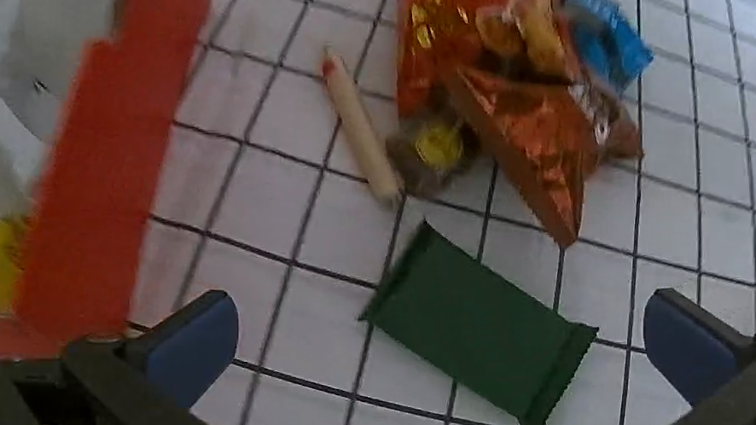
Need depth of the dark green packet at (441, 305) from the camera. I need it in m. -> 0.249
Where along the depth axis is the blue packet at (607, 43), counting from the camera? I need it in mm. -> 317
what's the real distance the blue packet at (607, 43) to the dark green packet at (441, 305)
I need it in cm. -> 15.9
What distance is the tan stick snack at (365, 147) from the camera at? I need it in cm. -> 28.0
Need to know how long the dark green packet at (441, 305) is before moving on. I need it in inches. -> 3.4
